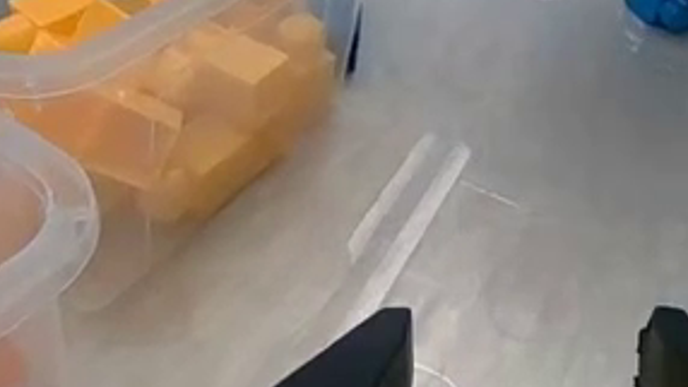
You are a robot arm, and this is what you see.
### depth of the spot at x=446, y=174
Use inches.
18.1

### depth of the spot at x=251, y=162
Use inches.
16.7

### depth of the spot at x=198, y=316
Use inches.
14.7

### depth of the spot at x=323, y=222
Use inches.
16.7

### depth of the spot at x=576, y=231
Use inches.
17.1

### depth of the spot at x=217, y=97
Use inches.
15.4

